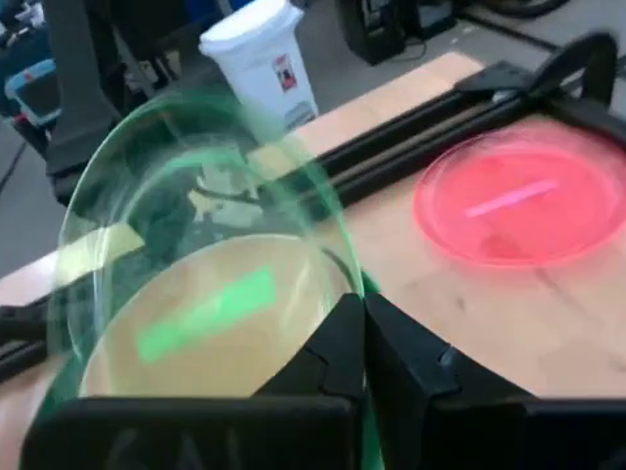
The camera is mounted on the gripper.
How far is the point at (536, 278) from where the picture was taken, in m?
The camera sees the point at (536, 278) at a depth of 0.282 metres.
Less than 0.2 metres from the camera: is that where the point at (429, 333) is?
yes
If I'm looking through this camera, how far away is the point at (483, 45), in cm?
In this image, the depth of the point at (483, 45) is roughly 226.5 centimetres.
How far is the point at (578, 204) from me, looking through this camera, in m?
The camera sees the point at (578, 204) at a depth of 0.310 metres.
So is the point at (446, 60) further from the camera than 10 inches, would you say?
yes
